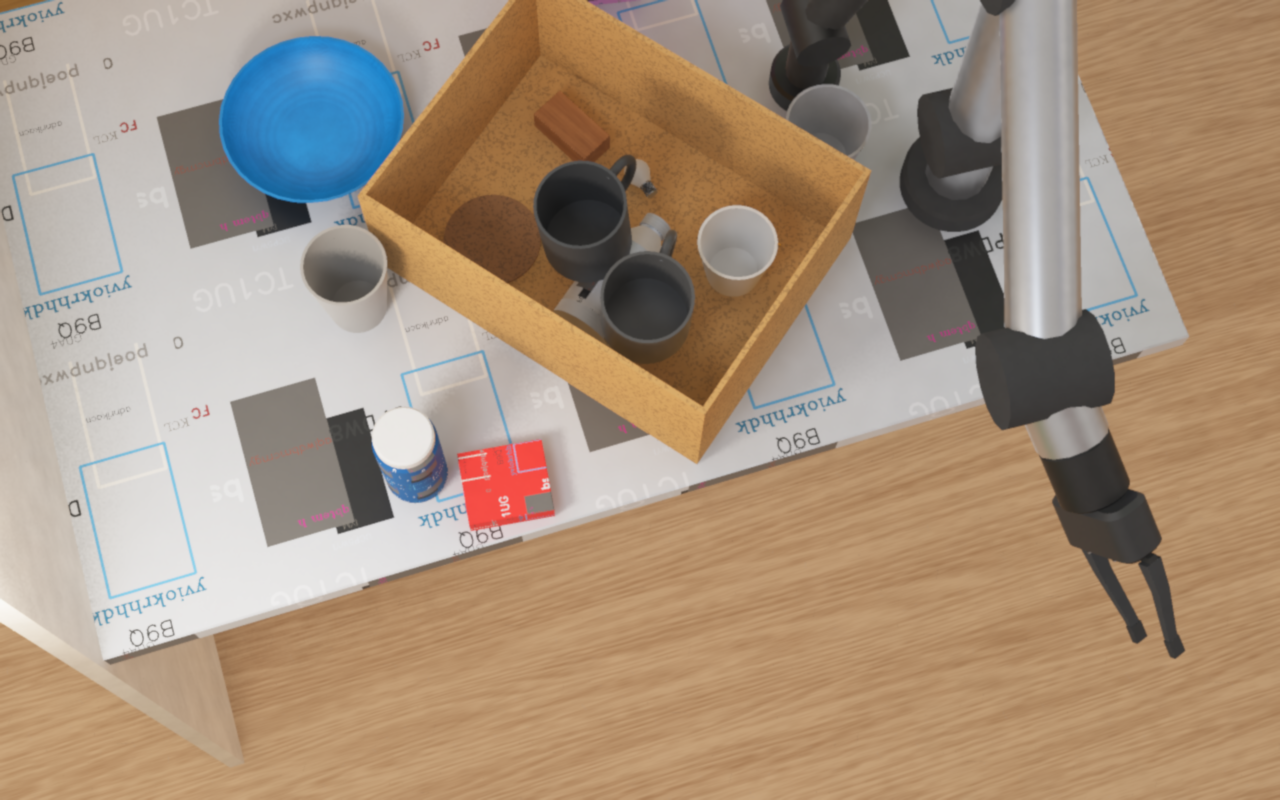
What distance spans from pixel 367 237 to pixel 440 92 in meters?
0.161

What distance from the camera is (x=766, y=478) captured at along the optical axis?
105.95 inches

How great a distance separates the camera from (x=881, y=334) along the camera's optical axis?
1.975 metres

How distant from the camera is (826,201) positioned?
1.952m

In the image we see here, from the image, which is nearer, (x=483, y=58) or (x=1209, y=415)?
(x=483, y=58)

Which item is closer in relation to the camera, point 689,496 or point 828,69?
point 828,69

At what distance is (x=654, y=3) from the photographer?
2.091m

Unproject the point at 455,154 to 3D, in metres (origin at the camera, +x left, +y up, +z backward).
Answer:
(0.195, 0.259, -2.000)

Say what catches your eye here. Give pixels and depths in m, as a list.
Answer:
- bulb (643, 179): 1.999 m
- mug (585, 217): 1.927 m

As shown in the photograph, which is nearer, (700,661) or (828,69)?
(828,69)

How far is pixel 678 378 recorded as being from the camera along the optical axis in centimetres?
195.4

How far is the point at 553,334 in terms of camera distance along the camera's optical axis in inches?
72.32

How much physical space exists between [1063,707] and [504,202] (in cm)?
112.7

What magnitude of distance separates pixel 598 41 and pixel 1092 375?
0.662 m

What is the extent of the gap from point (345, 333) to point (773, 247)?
1.484ft

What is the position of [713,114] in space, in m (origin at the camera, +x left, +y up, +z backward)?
(-0.075, 0.292, -1.935)

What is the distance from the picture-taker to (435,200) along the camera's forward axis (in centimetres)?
201.2

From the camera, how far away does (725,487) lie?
8.813ft
